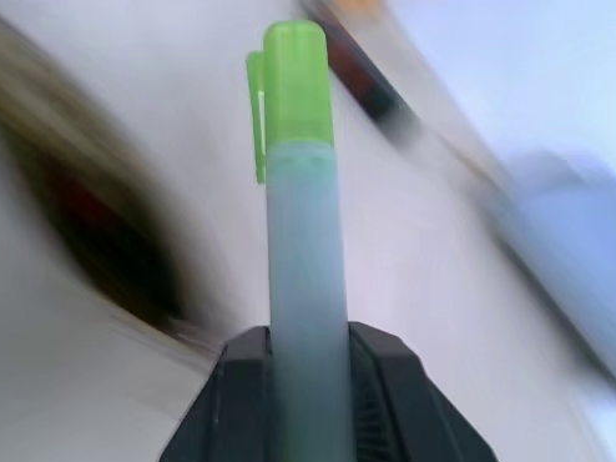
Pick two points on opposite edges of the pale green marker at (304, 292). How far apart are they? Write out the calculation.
True span ≈ 1.4 cm
Edges: (271, 295), (344, 290)
Apparent span = √((344 - 271)² + (295 - 290)²) = 73 px
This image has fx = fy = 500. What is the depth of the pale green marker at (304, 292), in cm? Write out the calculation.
Depth = focal length × true span / apparent span = 500 × 1.4 / 73 = 9.6 cm
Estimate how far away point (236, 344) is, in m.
0.087
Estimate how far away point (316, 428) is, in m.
0.084
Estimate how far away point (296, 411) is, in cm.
8.4
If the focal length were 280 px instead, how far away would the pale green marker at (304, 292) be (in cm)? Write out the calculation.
Depth = focal length × true span / apparent span = 280 × 1.4 / 73 = 5.4 cm
